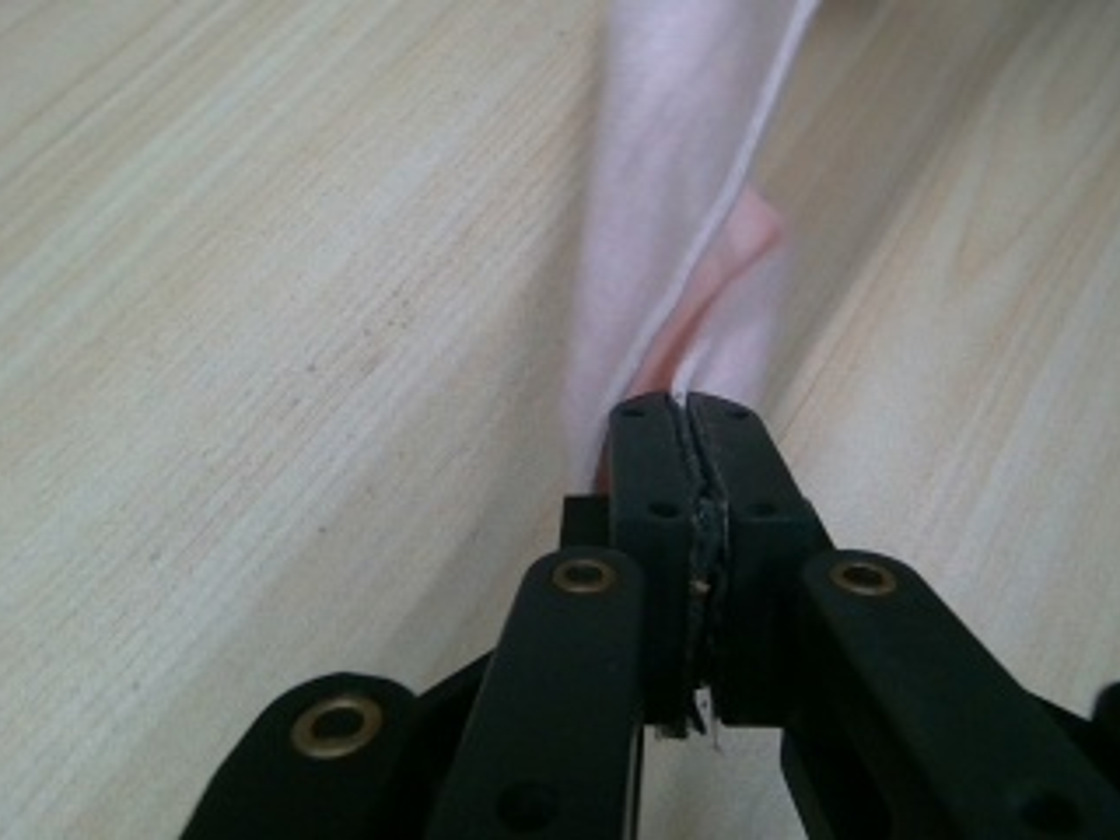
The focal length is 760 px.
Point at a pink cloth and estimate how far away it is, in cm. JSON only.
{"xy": [680, 267], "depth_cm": 13.2}
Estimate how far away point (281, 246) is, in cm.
14.0
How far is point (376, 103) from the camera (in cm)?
15.3
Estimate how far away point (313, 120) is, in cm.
15.0
